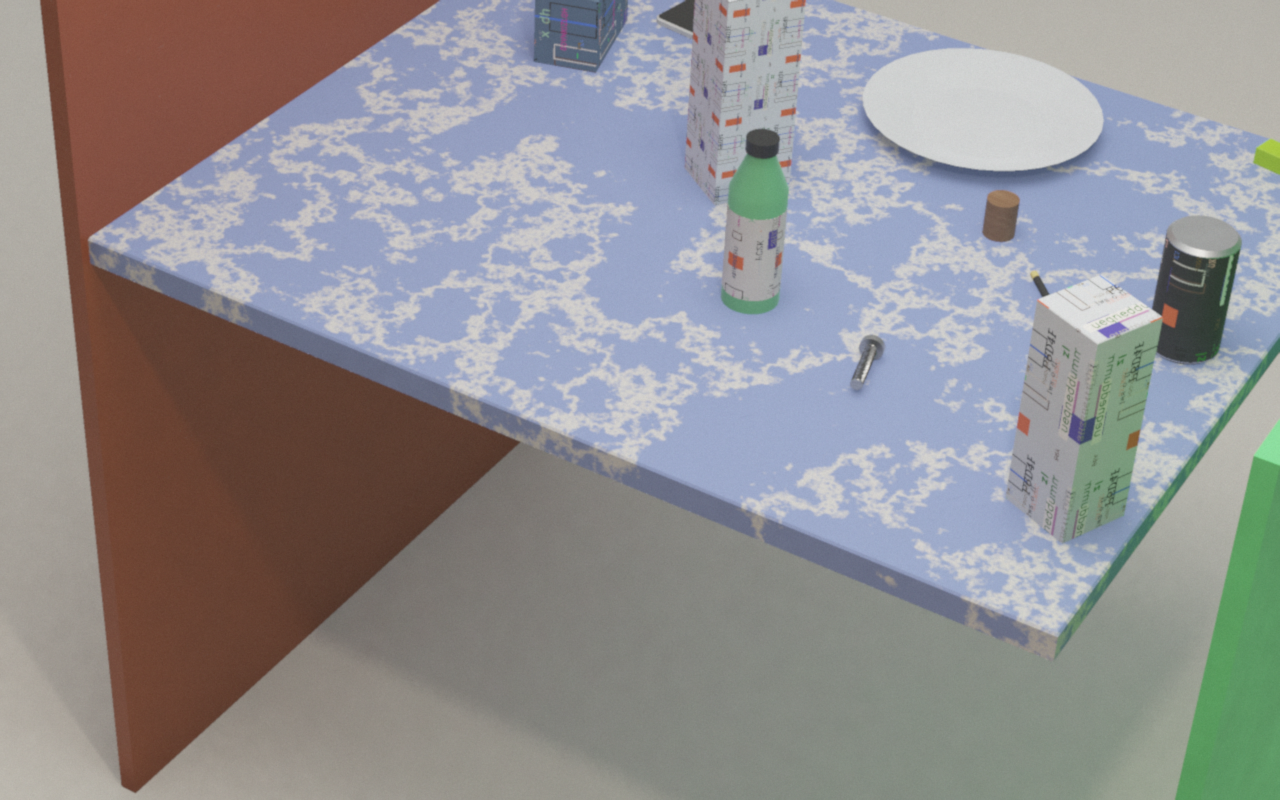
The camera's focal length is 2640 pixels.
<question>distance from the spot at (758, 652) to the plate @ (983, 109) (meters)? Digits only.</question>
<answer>0.75</answer>
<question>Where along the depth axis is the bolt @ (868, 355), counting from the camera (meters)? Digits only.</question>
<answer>2.34</answer>
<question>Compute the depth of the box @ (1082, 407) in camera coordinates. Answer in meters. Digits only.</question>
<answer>2.08</answer>
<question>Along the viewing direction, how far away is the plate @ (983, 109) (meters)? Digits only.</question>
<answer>2.72</answer>
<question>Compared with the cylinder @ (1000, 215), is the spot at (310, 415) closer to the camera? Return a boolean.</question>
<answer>false</answer>
